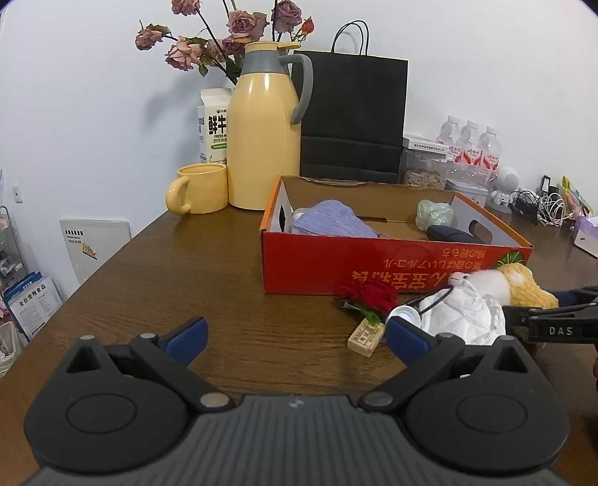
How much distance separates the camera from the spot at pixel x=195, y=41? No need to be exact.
About 45 cm from the camera.
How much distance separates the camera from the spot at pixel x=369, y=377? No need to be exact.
About 20 cm from the camera.
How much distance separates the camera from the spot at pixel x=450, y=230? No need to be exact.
About 36 cm from the camera.
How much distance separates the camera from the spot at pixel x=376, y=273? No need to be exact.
About 27 cm from the camera.
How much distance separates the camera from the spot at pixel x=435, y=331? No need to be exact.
About 22 cm from the camera.
